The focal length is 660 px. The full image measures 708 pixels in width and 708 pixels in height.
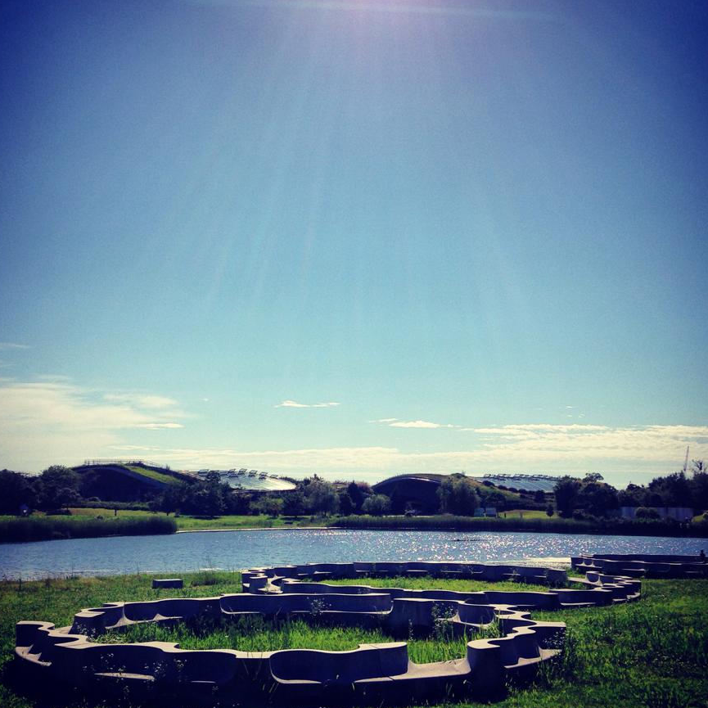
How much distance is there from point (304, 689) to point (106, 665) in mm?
3806

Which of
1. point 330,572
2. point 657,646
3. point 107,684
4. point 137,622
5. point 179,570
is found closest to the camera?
point 107,684

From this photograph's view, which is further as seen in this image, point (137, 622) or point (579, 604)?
point (579, 604)

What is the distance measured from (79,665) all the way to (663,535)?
75.7 meters

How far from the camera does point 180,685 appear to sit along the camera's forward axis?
1174cm

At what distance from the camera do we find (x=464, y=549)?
66484mm

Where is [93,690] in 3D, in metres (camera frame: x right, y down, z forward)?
(-4.63, 5.99, 11.93)

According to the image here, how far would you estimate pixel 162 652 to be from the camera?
1207cm

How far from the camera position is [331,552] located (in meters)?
60.9

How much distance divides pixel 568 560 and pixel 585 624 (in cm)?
2728

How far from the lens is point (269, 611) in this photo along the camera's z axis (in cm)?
1926

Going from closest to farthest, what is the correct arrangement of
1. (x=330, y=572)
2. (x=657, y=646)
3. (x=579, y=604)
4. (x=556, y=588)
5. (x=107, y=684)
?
(x=107, y=684), (x=657, y=646), (x=579, y=604), (x=556, y=588), (x=330, y=572)

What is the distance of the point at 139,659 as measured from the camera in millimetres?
12258

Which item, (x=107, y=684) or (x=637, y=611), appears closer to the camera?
(x=107, y=684)

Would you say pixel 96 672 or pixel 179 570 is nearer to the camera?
pixel 96 672

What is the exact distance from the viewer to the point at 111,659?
40.7 feet

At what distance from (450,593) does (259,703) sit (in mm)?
10591

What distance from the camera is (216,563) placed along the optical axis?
49.2 meters

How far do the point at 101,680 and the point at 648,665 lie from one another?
10.4m

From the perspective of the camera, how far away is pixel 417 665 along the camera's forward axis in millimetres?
12734

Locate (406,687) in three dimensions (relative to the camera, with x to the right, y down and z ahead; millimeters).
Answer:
(905, 5771, 11567)

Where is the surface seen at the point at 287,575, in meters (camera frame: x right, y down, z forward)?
(-3.04, 10.18, 30.61)

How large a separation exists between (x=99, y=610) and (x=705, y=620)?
15.6m
